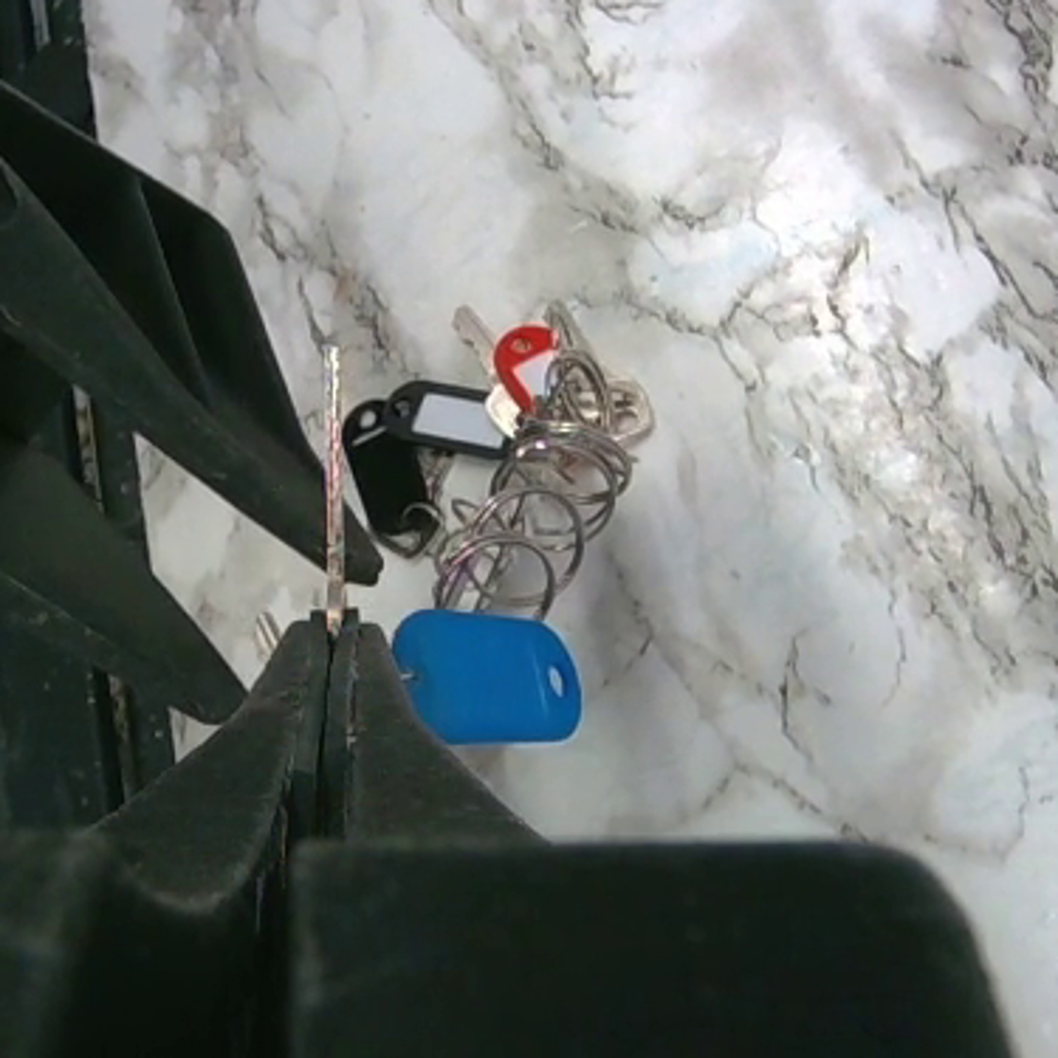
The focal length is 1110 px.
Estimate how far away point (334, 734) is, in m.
0.10
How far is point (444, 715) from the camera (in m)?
0.17
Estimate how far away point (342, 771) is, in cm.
9.4
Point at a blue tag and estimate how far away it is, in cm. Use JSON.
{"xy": [483, 675], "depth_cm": 18.3}
